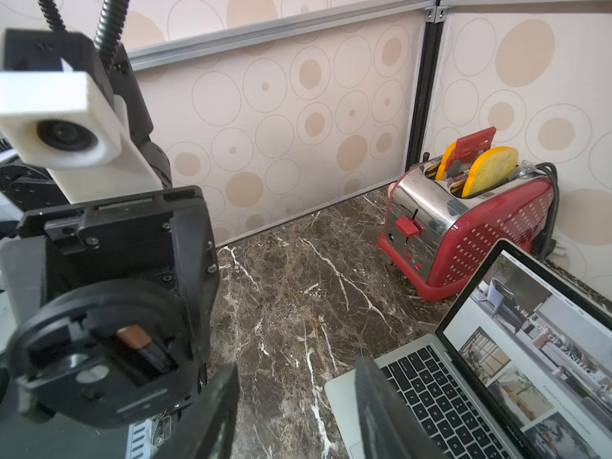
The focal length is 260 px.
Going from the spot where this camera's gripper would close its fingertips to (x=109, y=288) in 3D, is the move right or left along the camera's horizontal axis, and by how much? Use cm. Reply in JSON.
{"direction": "left", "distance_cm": 7.3}

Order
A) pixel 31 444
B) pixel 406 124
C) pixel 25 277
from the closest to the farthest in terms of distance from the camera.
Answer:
pixel 25 277, pixel 31 444, pixel 406 124

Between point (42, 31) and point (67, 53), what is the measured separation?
1.3 cm

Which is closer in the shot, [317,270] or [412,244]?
[412,244]

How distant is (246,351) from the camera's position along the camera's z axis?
19.00 inches

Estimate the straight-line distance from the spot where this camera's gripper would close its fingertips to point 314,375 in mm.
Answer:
392

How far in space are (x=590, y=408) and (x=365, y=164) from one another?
65.9 cm

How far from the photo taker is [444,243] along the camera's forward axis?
429 millimetres

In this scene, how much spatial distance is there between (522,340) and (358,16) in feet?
2.021

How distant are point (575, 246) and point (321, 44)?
653 mm

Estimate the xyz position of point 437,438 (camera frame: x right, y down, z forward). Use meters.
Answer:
(0.180, 0.268, 0.362)

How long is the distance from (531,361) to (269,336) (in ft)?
1.282

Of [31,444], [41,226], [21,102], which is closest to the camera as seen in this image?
[21,102]

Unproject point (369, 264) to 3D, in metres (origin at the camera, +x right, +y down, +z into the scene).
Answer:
(0.144, 0.075, 0.595)

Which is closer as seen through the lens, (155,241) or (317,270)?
(155,241)

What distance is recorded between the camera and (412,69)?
0.701 m

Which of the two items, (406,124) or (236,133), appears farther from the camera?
(406,124)

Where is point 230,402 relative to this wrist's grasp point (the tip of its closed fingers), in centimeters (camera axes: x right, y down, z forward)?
(-2.3, 0.4, -1.0)

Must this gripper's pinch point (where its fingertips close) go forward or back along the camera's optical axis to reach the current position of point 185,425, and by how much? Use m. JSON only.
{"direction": "back", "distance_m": 0.032}

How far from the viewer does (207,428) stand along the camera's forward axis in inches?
2.59

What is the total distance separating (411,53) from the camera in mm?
675

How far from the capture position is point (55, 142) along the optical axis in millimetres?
102

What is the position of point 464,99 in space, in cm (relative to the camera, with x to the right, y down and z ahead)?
(39.1, -30.0, 64.8)

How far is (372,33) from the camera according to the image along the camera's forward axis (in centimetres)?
60.8

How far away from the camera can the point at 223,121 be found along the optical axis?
0.585 metres

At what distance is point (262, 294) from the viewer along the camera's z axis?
1.870 feet

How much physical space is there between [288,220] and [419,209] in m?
0.428
